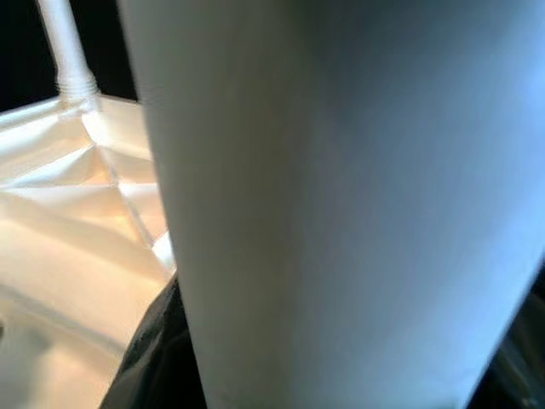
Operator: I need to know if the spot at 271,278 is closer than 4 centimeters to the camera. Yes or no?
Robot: No.
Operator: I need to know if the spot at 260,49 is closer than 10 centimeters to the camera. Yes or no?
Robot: Yes.
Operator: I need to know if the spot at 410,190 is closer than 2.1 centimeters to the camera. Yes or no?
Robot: No.
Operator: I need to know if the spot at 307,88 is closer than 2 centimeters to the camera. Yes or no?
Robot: No.
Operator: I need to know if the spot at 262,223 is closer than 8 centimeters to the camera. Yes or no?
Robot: Yes.
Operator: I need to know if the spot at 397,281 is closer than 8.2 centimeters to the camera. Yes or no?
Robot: Yes.
